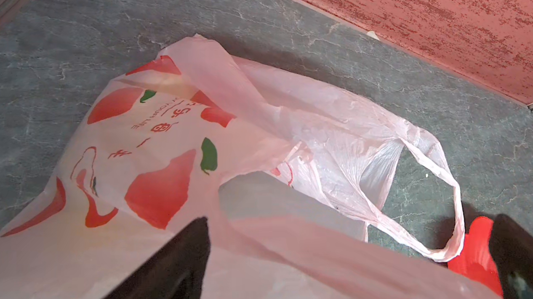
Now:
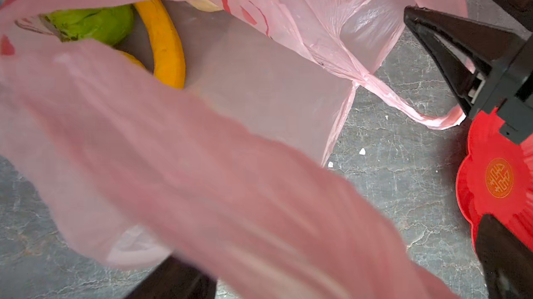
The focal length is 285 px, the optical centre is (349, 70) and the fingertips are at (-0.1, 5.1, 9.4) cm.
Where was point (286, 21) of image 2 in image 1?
[311, 172]
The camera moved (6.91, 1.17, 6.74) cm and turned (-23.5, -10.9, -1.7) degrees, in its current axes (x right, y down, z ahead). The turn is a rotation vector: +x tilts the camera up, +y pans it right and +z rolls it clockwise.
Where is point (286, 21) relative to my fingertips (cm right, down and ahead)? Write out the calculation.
In image 1: (311, 172)
Lens distortion: small
Without the rotation = (311, 172) rotated by (23.5, 10.9, 1.7) degrees = (366, 50)
Shift in x = 366 − 286 = 80 px
Pixels from centre = 366 − 349 = 17 px
Depth = (focal length × move right − pixels from centre × move ahead) / shift = (285 × 6.91 − 17 × 6.74) / 80 = (1969.35 − 114.58) / 80 = 1854.77 / 80 = 23.2 cm
Right of the camera ≈ -5.1 cm
Down from the camera ≈ -3.8 cm
From the fingertips = (right, down, depth) − fingertips = (-5.1, -3.8, 23.2) − (-0.1, 5.1, 9.4) = (-5.0, -8.9, 13.8) cm
Between the fingers? no
